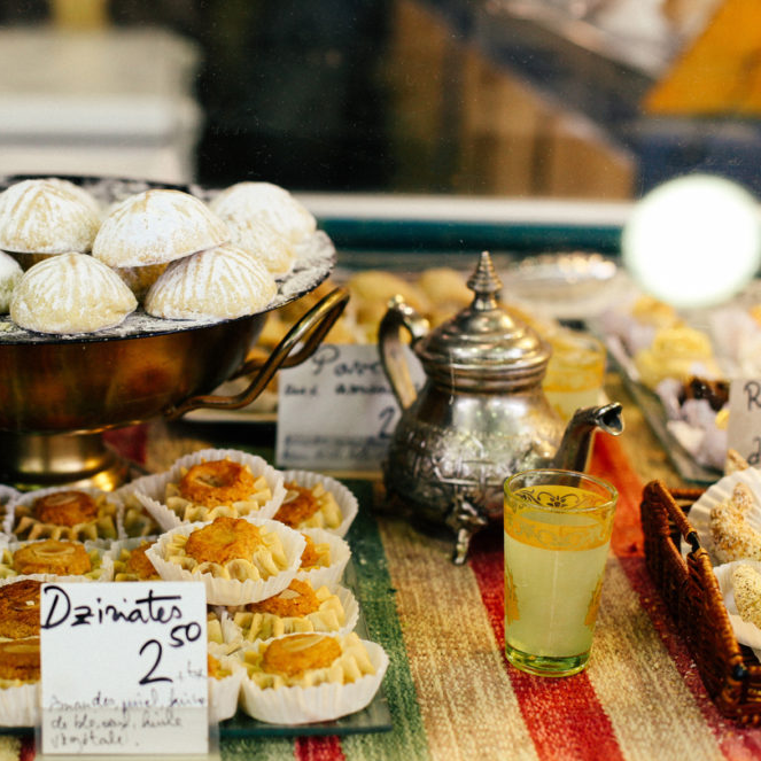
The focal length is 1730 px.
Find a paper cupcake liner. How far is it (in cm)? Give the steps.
Location: (315, 696)
Endpoints: (246, 713), (382, 680)
Span in the image = √((382 - 246)² + (713 - 680)²) = 140 px
Actual span ≈ 6.0 cm
Distance = focal length × actual span / span in the image = 1730 × 6.0 / 140 = 74.1 cm
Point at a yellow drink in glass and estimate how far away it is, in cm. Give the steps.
Location: (553, 568)
Endpoints: (546, 674), (561, 472)
Span in the image = √((561 - 546)² + (674 - 472)²) = 203 px
Actual span ≈ 9.1 cm
Distance = focal length × actual span / span in the image = 1730 × 9.1 / 203 = 77.6 cm
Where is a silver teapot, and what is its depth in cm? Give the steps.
Location: (474, 410)
Endpoints: (465, 560), (483, 253)
Span in the image = √((483 - 465)² + (560 - 253)²) = 308 px
Actual span ≈ 15.5 cm
Distance = focal length × actual span / span in the image = 1730 × 15.5 / 308 = 87.1 cm
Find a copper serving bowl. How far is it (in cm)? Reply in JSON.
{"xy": [59, 372], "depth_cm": 82.0}
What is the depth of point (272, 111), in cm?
103.4
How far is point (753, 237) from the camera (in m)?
1.111
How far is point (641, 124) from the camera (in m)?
1.156
